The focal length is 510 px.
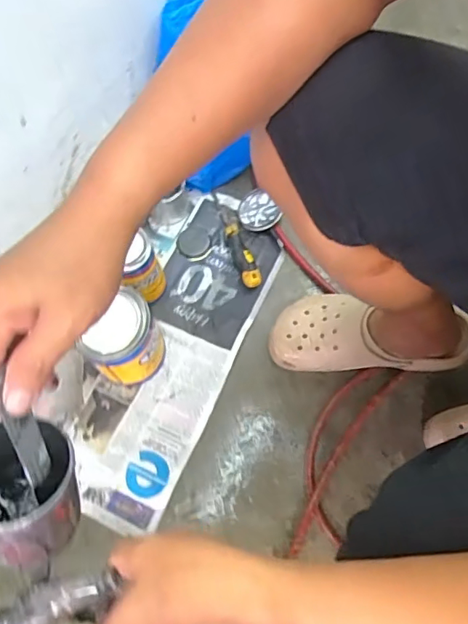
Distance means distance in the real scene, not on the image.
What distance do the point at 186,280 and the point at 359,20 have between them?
55.4cm

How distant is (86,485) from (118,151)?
0.550 m

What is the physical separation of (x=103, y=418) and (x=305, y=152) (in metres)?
0.545

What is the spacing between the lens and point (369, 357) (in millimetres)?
726

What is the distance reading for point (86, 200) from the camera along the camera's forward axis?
287 mm

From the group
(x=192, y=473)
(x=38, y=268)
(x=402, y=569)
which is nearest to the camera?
(x=38, y=268)

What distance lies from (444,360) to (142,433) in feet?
1.439

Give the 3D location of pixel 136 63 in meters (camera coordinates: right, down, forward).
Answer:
(-0.151, -0.384, 0.756)

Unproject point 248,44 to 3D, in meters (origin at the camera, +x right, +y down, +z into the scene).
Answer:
(0.009, -0.164, 0.300)

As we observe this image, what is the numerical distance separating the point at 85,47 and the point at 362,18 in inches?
18.92

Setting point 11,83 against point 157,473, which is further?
point 157,473

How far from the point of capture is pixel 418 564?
329 mm

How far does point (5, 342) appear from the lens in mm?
282

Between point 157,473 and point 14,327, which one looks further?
point 157,473

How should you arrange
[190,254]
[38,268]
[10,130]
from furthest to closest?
[190,254] > [10,130] > [38,268]

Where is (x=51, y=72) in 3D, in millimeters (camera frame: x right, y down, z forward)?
(-235, -309, 629)

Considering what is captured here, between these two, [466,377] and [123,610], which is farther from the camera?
[466,377]

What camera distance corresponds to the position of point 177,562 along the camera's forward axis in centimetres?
34.5

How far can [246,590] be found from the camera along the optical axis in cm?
33.0

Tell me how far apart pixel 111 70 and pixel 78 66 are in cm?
7.1

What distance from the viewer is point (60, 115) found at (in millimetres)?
671

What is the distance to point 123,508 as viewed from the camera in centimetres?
70.3

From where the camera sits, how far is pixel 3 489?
0.409 m
